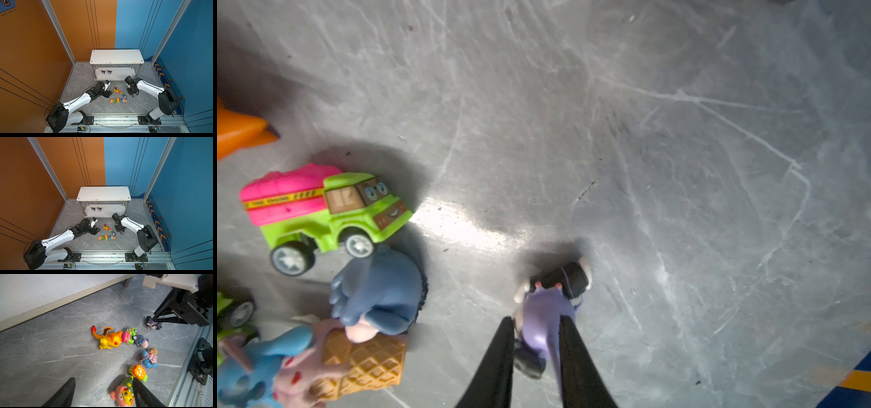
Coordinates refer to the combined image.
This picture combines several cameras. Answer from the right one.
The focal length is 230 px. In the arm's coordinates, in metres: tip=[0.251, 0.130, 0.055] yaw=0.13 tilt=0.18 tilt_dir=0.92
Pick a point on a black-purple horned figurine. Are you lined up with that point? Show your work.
Black-purple horned figurine: at (544, 307)
Spot straight below the gripper: (533, 291)
Offset right in the image ≈ 0.004 m
Offset up in the image ≈ -0.005 m
Image right, in the arm's axes = (cos(yaw), sin(yaw)) = (cos(0.13), sin(0.13)) = (0.992, 0.130)
Image up, in the arm's axes = (-sin(yaw), cos(yaw)) = (-0.130, 0.992)
Move = offset right × image right + offset up × image up = 0.004 × (0.992, 0.130) + (-0.005) × (-0.130, 0.992) = (0.005, -0.004) m
Target = tip + move = (0.251, 0.130) + (0.005, -0.004) = (0.256, 0.126) m
Distance to move = √(0.005² + (-0.004)²) = 0.006 m
Lined up (within 0.02 m)? 0.006 < 0.02, so yes
